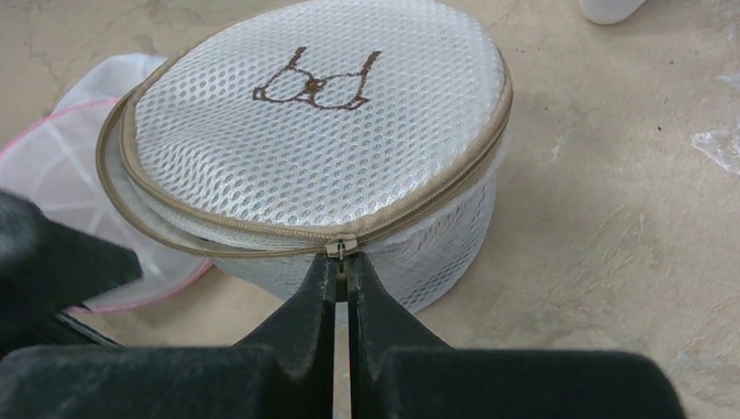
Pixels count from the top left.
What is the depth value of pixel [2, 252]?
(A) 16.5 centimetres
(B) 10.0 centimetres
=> (B)
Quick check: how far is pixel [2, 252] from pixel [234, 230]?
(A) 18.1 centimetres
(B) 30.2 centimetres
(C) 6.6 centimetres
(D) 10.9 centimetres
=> (C)
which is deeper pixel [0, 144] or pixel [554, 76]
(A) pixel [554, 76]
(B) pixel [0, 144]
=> (B)
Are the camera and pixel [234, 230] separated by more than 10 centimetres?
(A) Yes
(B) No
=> (A)
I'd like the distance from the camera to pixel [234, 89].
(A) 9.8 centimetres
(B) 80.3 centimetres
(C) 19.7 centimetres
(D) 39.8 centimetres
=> (C)
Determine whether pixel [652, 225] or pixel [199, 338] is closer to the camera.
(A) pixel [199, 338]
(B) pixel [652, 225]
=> (B)
